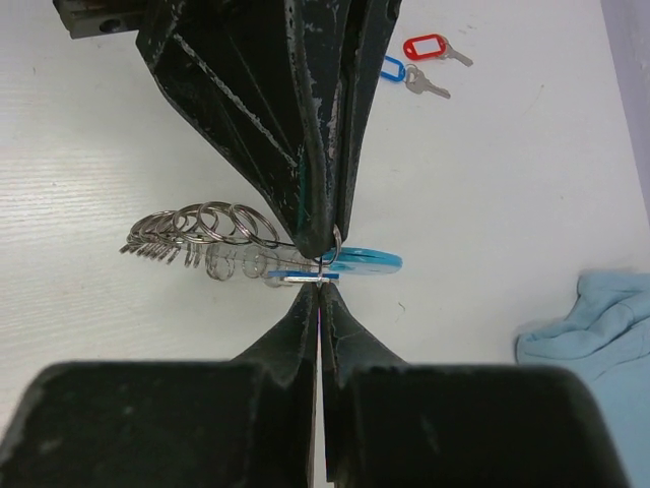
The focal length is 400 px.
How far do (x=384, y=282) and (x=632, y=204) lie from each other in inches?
14.72

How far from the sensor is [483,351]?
1.228 feet

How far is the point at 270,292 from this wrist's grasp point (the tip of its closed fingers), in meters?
0.16

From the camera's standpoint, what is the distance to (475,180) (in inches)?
15.56

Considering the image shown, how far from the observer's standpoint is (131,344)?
262 mm

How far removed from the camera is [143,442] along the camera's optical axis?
3.1cm

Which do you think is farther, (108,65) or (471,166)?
(471,166)

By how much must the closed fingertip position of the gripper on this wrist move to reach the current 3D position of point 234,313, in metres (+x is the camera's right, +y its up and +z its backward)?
(-0.064, -0.033, -0.140)

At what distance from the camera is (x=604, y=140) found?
48.3cm

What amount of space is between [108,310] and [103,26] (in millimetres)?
200

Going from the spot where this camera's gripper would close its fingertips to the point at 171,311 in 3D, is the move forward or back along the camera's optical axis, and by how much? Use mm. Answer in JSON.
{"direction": "forward", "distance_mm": 124}

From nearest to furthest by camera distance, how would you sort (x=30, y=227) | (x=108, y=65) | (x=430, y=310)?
(x=30, y=227)
(x=108, y=65)
(x=430, y=310)

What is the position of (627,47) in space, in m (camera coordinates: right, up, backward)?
(0.395, 0.258, -0.513)

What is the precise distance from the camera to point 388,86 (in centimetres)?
36.7

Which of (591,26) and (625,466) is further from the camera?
(591,26)

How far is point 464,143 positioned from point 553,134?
134mm

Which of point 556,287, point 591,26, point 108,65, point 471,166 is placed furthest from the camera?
point 591,26

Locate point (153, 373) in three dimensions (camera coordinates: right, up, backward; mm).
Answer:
(-15, -11, -34)

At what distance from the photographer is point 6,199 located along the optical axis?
0.802 feet

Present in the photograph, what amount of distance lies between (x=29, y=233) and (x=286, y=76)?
0.757ft

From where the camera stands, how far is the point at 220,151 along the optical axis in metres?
0.13

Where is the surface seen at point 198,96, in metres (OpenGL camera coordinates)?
(-0.039, 0.047, -0.123)

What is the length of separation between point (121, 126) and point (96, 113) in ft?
0.06

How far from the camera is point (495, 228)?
1.304ft

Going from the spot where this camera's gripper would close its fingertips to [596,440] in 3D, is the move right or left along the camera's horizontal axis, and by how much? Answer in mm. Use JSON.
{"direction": "right", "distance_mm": 23}

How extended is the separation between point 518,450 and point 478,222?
38.7cm
